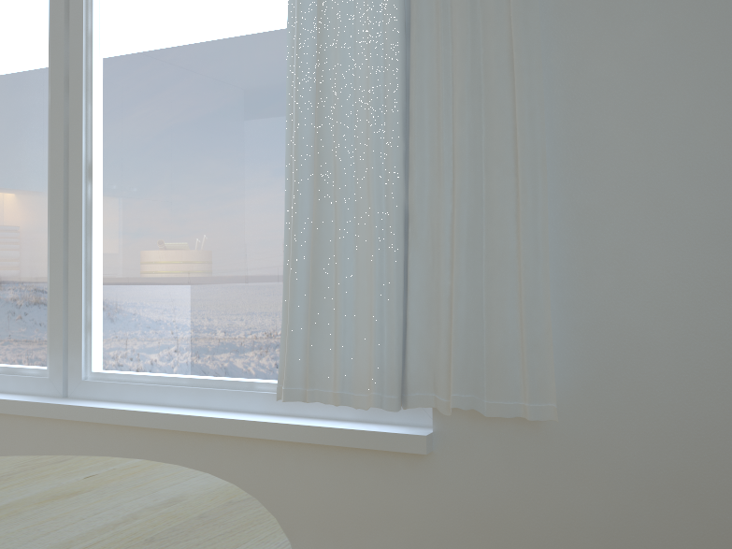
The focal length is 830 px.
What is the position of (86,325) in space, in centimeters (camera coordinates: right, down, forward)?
(-96, 17, 283)

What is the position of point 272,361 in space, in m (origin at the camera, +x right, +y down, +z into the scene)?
(-0.29, 0.26, 2.53)

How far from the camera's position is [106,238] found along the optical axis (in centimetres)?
281

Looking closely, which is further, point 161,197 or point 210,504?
point 161,197

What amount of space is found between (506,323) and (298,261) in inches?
23.5

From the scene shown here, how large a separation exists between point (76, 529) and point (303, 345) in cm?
149

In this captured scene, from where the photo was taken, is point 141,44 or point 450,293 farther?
point 141,44

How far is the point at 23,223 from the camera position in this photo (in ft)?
9.74

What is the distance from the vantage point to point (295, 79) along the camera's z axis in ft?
7.53

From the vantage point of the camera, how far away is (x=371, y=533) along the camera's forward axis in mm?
2300

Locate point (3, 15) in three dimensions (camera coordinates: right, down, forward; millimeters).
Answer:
(-1364, -973, 3012)

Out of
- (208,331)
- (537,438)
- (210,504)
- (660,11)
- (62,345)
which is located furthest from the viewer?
(62,345)

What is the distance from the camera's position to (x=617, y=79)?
2017mm

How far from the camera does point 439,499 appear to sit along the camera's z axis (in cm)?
222

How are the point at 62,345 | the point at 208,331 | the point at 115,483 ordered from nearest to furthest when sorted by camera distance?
the point at 115,483, the point at 208,331, the point at 62,345

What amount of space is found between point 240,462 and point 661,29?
1.65m

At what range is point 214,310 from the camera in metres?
2.62

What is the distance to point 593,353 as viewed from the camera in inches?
80.8

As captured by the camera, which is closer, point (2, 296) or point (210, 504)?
point (210, 504)

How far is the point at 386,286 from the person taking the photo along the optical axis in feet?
7.04

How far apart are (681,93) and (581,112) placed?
230 millimetres

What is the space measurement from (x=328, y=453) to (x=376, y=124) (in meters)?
0.92

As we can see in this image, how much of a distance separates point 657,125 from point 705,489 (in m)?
0.85
